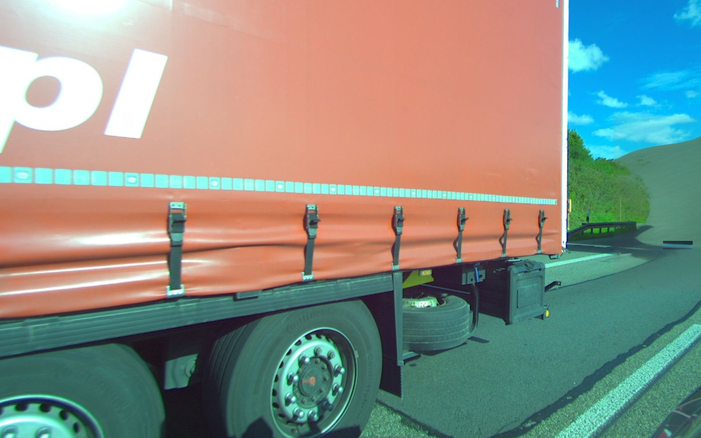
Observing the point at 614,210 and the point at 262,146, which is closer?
the point at 262,146

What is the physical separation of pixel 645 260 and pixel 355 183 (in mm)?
11861

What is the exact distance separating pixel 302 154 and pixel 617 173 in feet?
191

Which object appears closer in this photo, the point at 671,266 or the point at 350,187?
the point at 350,187

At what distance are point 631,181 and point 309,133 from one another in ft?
51.0

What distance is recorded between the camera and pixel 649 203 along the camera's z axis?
1341 cm

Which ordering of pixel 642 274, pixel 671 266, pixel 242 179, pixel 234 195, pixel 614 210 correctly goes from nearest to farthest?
pixel 242 179 < pixel 234 195 < pixel 642 274 < pixel 671 266 < pixel 614 210

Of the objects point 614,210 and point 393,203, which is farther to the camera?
point 614,210

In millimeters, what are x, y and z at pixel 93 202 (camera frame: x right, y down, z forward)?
(-1162, -72, 1873)

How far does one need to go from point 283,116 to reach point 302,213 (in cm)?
47

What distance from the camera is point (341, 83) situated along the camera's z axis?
2204 millimetres

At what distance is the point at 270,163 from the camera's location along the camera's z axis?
7.73 feet

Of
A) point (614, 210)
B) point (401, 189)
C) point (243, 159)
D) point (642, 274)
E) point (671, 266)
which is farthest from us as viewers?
point (614, 210)

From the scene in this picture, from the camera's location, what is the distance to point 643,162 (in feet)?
44.5

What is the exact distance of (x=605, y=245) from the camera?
53.0 feet

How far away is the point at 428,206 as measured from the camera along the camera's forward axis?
3331 millimetres

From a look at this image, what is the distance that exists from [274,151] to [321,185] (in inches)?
16.5

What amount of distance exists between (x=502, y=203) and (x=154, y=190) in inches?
118

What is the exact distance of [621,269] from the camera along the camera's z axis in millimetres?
9990

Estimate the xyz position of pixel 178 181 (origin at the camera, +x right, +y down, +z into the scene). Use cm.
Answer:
(-85, -18, 204)

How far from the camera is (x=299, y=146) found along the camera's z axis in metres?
2.03

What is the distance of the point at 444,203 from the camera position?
3.45 metres

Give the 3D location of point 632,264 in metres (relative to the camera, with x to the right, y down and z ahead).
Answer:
(7.32, 1.14, 10.77)
